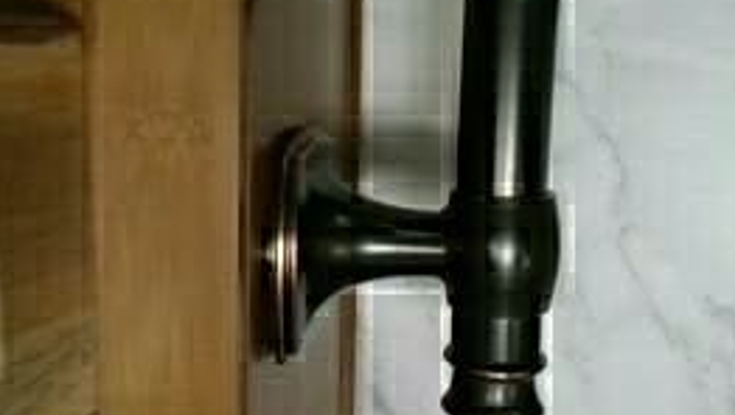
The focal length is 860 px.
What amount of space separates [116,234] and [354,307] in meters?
0.133

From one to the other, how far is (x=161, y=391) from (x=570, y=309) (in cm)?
15.4

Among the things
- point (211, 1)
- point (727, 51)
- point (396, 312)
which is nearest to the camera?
point (211, 1)

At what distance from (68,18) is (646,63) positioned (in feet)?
0.573

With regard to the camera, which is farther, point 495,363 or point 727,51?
point 727,51

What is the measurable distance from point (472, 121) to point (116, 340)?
88 millimetres

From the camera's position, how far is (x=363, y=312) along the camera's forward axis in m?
0.291

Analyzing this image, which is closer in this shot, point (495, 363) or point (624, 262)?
point (495, 363)

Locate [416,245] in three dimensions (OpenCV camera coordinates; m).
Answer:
(0.011, 0.009, 0.199)

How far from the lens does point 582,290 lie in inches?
10.97

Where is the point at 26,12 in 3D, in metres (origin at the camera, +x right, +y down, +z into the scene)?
(-0.063, -0.036, 0.158)

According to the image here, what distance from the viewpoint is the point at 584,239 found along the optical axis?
275 mm

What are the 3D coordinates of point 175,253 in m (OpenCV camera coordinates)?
(-0.036, 0.009, 0.162)

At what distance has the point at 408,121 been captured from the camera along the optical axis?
0.277 meters

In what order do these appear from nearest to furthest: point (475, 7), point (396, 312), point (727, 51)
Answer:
point (475, 7) < point (727, 51) < point (396, 312)

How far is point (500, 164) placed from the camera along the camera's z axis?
0.635 feet

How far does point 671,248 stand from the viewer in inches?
10.68

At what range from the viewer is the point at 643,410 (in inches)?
11.12

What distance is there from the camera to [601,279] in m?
0.277

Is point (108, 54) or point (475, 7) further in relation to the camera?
point (475, 7)

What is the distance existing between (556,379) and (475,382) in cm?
9.3

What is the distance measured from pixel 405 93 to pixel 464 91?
80mm

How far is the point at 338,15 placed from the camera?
0.239 m
